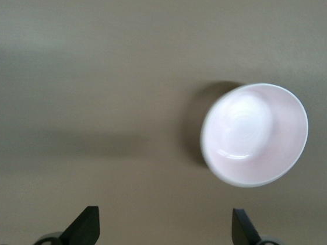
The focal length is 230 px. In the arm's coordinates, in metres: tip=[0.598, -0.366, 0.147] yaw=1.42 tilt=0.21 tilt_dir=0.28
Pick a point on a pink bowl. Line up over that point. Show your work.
Pink bowl: pixel (254, 133)
Going straight down, the gripper lands at: (162, 154)
Error right in the image ~ 0.115 m
Error up in the image ~ 0.028 m
Image right, in the arm's axes = (cos(yaw), sin(yaw)) = (cos(1.42), sin(1.42)) = (0.150, 0.989)
Image up, in the arm's axes = (-sin(yaw), cos(yaw)) = (-0.989, 0.150)
Move = error right * image right + error up * image up = 0.115 * (0.150, 0.989) + 0.028 * (-0.989, 0.150) = (-0.010, 0.118) m
New position = tip + move = (0.598, -0.366) + (-0.010, 0.118) = (0.588, -0.248) m
Distance to move = sqrt((-0.010)**2 + 0.118**2) = 0.118 m
Already lined up (within 0.02 m)? 0.118 >= 0.02, so no
